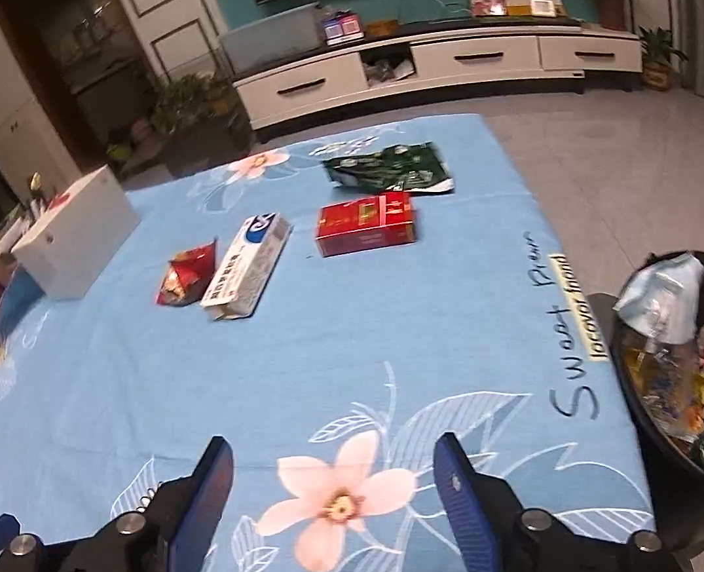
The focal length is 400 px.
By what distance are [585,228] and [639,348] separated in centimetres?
86.7

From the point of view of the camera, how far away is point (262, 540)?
0.201 m

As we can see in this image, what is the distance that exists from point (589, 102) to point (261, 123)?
158.2cm

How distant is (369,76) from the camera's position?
172.6 centimetres

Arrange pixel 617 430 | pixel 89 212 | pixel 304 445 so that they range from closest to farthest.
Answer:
1. pixel 617 430
2. pixel 304 445
3. pixel 89 212

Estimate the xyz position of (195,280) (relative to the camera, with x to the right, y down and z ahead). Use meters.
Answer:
(-0.154, -0.008, 0.379)

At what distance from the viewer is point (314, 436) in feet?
0.812

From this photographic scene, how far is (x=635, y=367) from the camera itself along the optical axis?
211 mm

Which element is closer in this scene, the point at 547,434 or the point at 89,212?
the point at 547,434

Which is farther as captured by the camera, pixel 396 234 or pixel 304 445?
pixel 396 234

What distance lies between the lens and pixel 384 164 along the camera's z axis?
427mm

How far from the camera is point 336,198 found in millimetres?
457

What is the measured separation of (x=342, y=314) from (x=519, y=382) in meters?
0.148

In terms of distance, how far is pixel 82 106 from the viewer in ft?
8.241

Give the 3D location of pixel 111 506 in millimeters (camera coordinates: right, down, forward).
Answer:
(-187, 164, 237)

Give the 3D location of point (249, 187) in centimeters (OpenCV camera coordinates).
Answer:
(-14.4, -14.3, 55.2)

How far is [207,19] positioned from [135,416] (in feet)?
7.168

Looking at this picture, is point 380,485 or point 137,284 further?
point 137,284

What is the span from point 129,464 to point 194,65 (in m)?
2.240

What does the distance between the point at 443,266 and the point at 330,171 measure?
185 millimetres

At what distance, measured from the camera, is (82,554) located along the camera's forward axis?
0.182 ft

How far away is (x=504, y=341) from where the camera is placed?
0.262m

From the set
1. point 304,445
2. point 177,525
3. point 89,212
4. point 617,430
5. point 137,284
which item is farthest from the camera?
point 89,212
